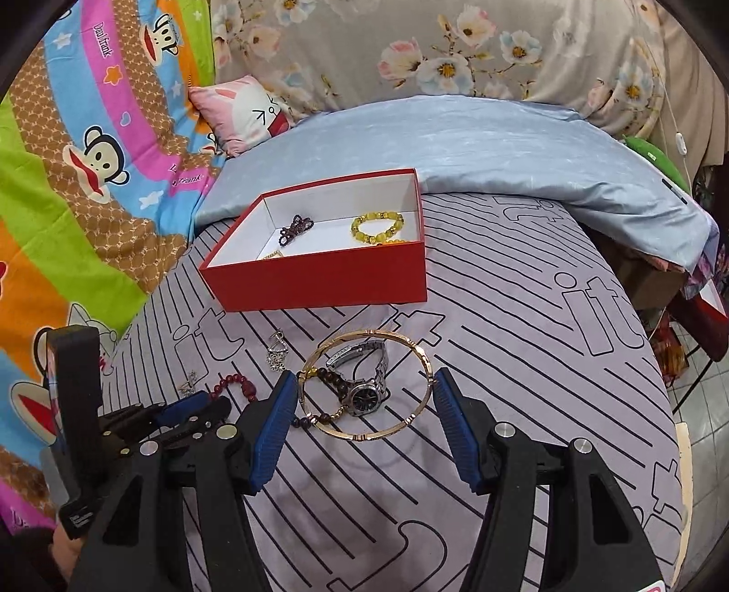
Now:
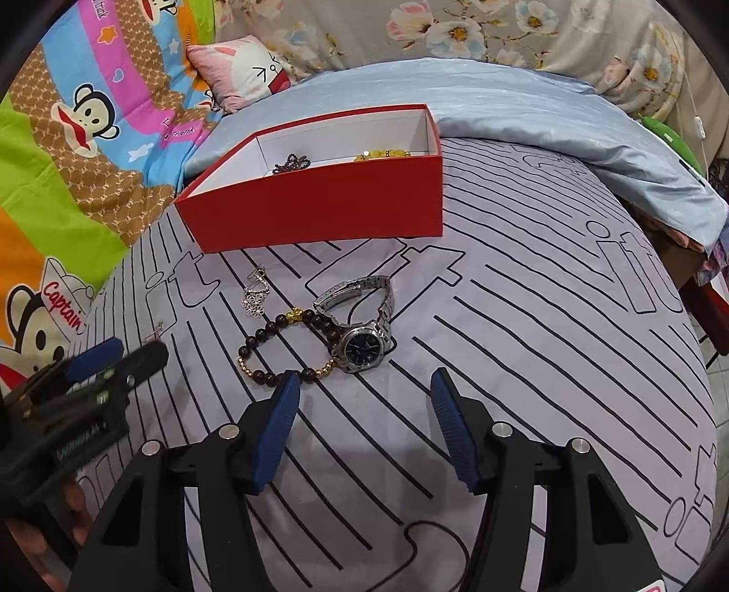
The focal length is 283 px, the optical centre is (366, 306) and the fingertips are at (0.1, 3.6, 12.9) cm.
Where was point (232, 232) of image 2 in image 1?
[250, 296]
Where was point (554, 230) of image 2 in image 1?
[523, 287]
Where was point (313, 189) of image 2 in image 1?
[318, 270]
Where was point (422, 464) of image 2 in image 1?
[409, 480]
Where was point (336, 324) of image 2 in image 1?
[344, 380]
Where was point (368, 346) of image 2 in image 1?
[369, 397]
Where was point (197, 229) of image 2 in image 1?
[219, 292]
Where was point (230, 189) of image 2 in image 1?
[246, 265]
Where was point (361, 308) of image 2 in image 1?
[363, 366]
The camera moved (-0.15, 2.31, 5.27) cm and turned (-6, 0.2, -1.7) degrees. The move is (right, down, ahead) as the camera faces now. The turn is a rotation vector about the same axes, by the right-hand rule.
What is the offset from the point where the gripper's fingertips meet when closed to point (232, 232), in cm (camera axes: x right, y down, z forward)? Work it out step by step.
Match in image 1: (250, 296)
Lens distortion: too large to triangulate
Depth ≈ 22.3 cm
Right of the camera ≈ -11.8 cm
Down from the camera ≈ -6.6 cm
From the fingertips = (right, down, depth) − fingertips = (-11.8, -6.6, 22.3) − (0.1, 3.6, 12.9) = (-11.9, -10.2, 9.4) cm
Between the fingers? no
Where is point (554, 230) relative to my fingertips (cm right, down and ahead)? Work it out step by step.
Match in image 1: (523, 287)
Lens distortion: too large to triangulate
Depth ≈ 19.0 cm
Right of the camera ≈ 15.5 cm
Down from the camera ≈ -6.3 cm
From the fingertips = (right, down, depth) − fingertips = (15.5, -6.3, 19.0) − (0.1, 3.6, 12.9) = (15.4, -9.9, 6.1) cm
Between the fingers? no
